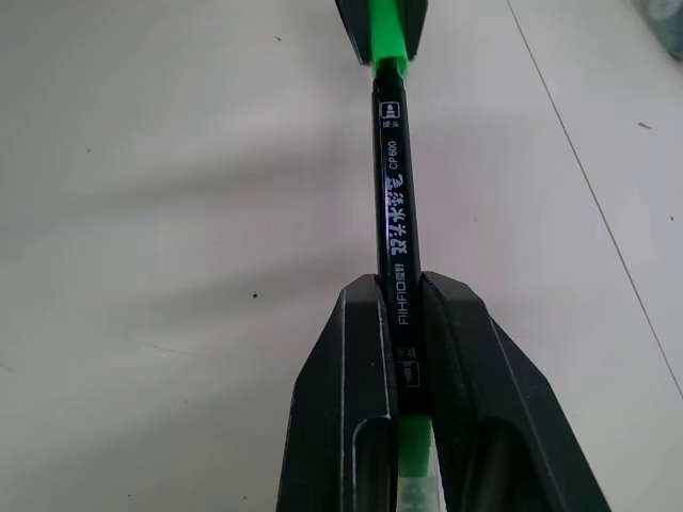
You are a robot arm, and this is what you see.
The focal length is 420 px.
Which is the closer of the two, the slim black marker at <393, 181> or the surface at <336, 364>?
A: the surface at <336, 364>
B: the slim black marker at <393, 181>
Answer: A
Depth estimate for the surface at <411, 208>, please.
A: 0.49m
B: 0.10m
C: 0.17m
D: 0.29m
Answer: B
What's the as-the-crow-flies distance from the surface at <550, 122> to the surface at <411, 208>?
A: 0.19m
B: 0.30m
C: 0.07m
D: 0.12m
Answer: A
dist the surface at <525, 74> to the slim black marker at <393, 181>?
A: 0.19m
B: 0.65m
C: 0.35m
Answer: A
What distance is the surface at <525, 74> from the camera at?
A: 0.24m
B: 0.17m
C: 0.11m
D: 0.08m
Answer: A
